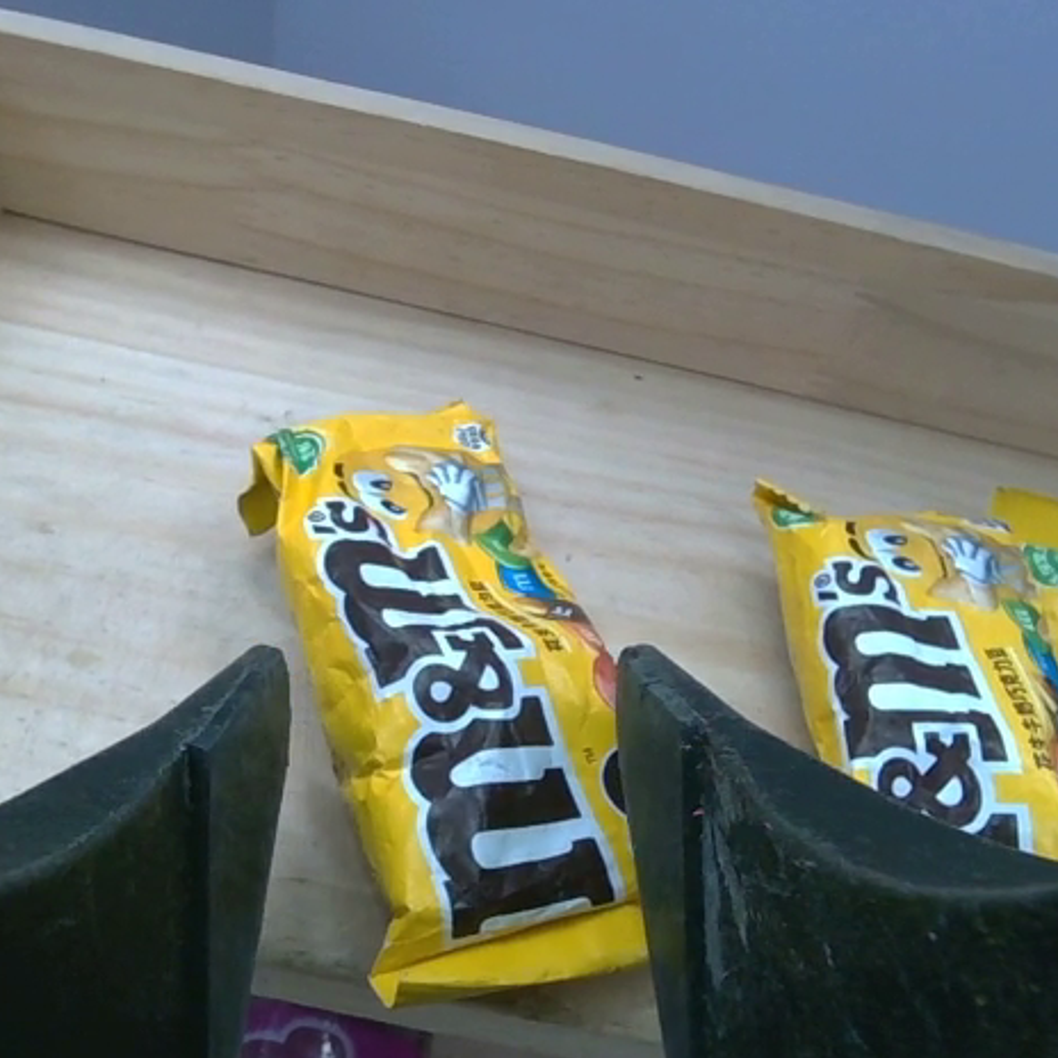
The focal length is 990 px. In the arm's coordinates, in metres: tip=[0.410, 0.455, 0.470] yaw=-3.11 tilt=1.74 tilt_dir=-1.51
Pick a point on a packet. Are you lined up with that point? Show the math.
Packet: pixel (461, 662)
Going straight down, the gripper lands at: (452, 664)
Offset right in the picture ~ 0.001 m
Offset up in the picture ~ 0.000 m
Picture right, in the arm's axes = (cos(yaw), sin(yaw)) = (cos(-3.11), sin(-3.11)) = (-1.000, -0.032)
Picture up, in the arm's axes = (-sin(yaw), cos(yaw)) = (0.032, -1.000)
Move = offset right * picture right + offset up * picture up = 0.001 * (-1.000, -0.032) + 0.000 * (0.032, -1.000) = (-0.001, 0.000) m
New position = tip + move = (0.410, 0.455) + (-0.001, 0.000) = (0.409, 0.455) m
Distance to move = sqrt((-0.001)**2 + 0.000**2) = 0.001 m
Lined up (within 0.02 m)? 0.001 < 0.02, so yes
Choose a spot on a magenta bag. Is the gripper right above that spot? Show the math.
Magenta bag: pixel (313, 1054)
Going straight down, the gripper lands at: (452, 664)
Offset right in the picture ~ -0.011 m
Offset up in the picture ~ 0.011 m, ignoring height (the point only appears below the landing spot because of the viewpoint)
Picture right, in the arm's axes = (cos(yaw), sin(yaw)) = (cos(-3.11), sin(-3.11)) = (-1.000, -0.032)
Picture up, in the arm's axes = (-sin(yaw), cos(yaw)) = (0.032, -1.000)
Move = offset right * picture right + offset up * picture up = -0.011 * (-1.000, -0.032) + 0.011 * (0.032, -1.000) = (0.011, -0.011) m
New position = tip + move = (0.410, 0.455) + (0.011, -0.011) = (0.421, 0.444) m
Distance to move = sqrt(0.011**2 + (-0.011)**2) = 0.016 m
Lined up (within 0.02 m)? 0.016 < 0.02, so yes
